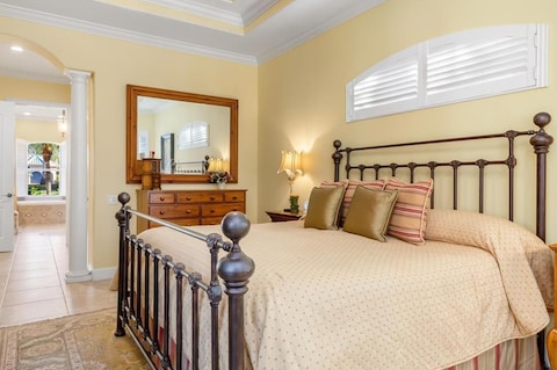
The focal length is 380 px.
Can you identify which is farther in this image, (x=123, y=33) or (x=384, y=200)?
(x=123, y=33)

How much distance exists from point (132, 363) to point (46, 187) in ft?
30.7

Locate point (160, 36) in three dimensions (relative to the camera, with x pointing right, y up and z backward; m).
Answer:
(-1.41, 1.78, -4.50)

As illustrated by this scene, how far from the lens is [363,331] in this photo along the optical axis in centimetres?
144

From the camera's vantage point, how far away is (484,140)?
2.66 metres

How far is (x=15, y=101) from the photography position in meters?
5.98

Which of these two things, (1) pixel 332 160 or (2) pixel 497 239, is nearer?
(2) pixel 497 239

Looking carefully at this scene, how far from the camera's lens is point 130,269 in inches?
105

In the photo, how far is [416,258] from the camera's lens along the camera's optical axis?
1.89m

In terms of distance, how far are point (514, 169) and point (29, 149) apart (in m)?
11.0

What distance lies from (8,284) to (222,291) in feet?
12.6

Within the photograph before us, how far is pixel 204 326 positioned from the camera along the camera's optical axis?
60.8 inches

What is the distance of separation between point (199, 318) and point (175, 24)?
3548mm

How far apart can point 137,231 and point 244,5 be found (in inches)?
111

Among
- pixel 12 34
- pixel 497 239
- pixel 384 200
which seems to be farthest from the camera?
pixel 12 34

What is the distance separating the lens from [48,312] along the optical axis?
3273 millimetres

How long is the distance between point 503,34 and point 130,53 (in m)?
3.79

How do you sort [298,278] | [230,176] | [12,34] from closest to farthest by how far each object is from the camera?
[298,278]
[12,34]
[230,176]

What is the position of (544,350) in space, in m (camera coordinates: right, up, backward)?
(1.60, -0.99, -2.32)

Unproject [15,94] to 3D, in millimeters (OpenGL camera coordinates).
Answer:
(-4165, 1437, -5977)

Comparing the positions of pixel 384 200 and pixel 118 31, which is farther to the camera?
pixel 118 31

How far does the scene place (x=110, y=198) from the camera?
4332 millimetres

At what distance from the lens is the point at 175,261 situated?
6.41ft
